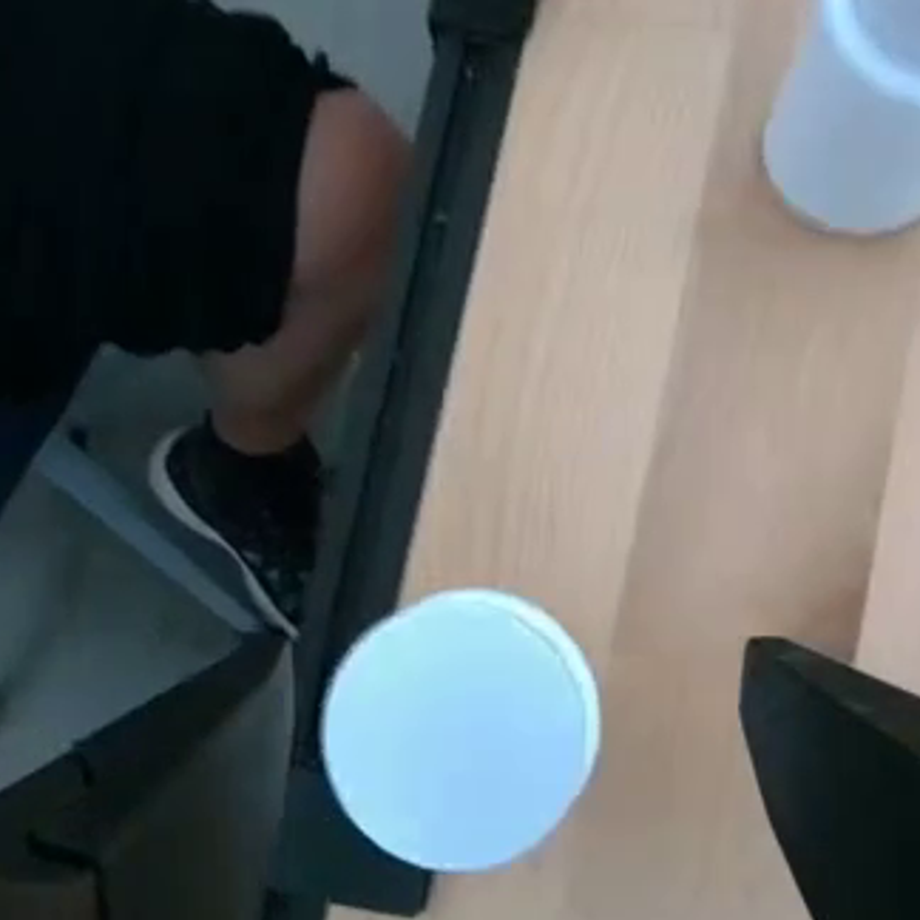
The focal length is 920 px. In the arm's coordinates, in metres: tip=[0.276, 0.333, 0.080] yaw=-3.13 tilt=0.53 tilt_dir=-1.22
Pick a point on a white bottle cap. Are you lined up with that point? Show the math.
White bottle cap: at (461, 725)
Where the gripper would land: (519, 669)
Error right in the picture ≈ -0.007 m
Error up in the picture ≈ -0.008 m
Picture right, in the arm's axes = (cos(yaw), sin(yaw)) = (cos(-3.13), sin(-3.13)) = (-1.000, -0.012)
Picture up, in the arm's axes = (-sin(yaw), cos(yaw)) = (0.012, -1.000)
Move = error right × picture right + error up × picture up = -0.007 × (-1.000, -0.012) + (-0.008) × (0.012, -1.000) = (0.007, 0.008) m
Goal = tip + move = (0.276, 0.333) + (0.007, 0.008) = (0.283, 0.341) m
Distance to move = √(0.007² + 0.008²) = 0.011 m
Lined up (within 0.02 m)? 0.011 < 0.02, so yes
